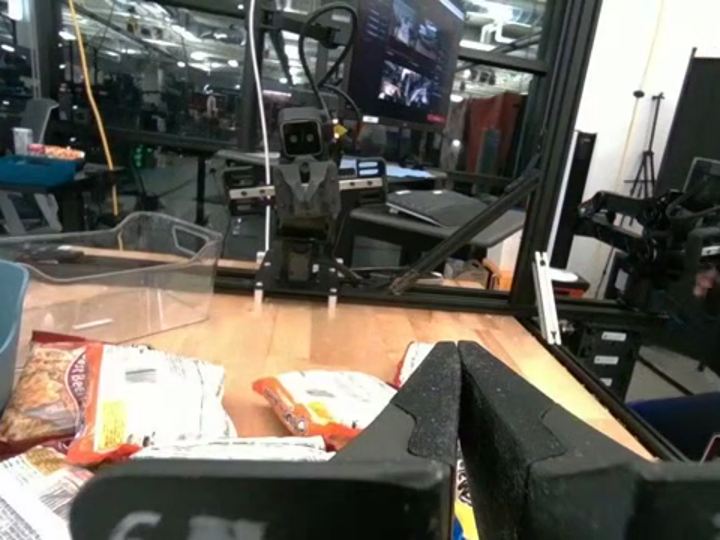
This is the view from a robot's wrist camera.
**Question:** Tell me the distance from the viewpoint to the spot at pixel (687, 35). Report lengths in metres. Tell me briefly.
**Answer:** The distance between the lens and the spot at pixel (687, 35) is 2.870 metres.

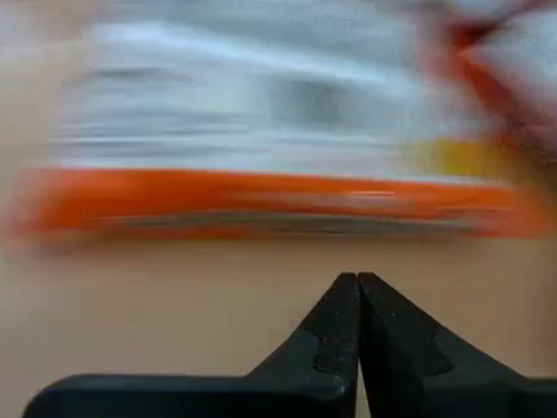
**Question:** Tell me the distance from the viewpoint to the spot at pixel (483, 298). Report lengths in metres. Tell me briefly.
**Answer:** The distance between the lens and the spot at pixel (483, 298) is 0.137 metres.

